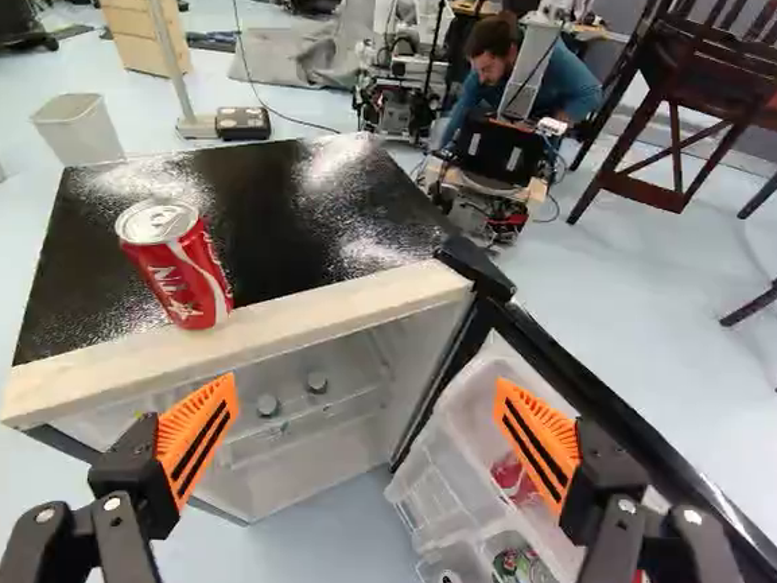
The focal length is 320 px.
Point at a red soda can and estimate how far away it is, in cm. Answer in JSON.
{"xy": [178, 267], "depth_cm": 25.5}
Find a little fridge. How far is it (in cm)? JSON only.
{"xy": [249, 318], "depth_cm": 31.7}
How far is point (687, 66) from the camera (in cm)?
123.7
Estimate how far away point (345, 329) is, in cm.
32.7
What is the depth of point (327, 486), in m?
0.889
